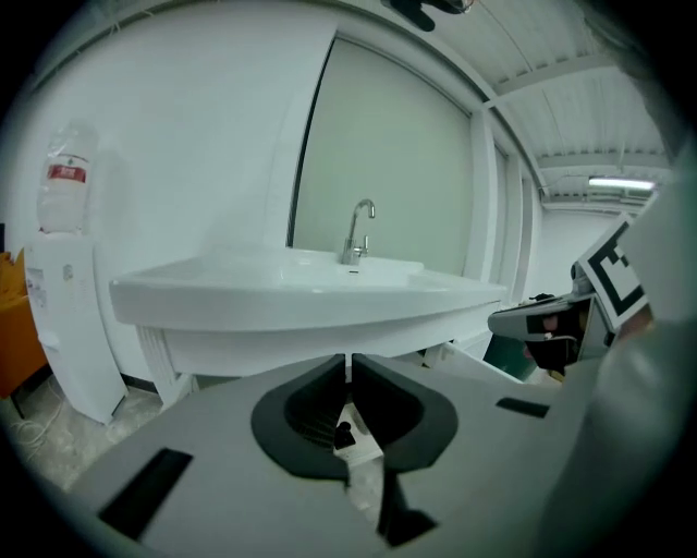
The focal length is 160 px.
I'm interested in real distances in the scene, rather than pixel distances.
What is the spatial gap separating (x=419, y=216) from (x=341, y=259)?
714mm

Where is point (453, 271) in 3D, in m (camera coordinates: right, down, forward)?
(0.928, -0.045, 1.308)

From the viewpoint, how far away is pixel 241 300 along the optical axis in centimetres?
14.3

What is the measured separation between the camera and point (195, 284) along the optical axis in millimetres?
123

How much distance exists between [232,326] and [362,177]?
3.101 feet

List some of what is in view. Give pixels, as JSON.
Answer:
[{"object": "water dispenser", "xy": [66, 315]}]

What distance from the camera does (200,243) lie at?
0.495 m

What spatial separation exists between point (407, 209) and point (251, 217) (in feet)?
2.957

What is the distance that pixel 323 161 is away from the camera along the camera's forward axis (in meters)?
0.745

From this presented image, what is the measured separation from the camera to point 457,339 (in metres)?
0.378

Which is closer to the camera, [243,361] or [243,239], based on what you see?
[243,361]

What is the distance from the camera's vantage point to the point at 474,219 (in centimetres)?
127.7

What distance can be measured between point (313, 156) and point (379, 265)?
0.653 meters

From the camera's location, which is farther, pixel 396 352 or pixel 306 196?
pixel 306 196

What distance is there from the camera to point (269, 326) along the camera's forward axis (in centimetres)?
15.9

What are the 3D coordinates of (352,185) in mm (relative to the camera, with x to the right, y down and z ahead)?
(21, -497, 827)

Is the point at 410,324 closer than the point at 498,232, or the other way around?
the point at 410,324

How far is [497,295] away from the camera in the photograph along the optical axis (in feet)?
1.428
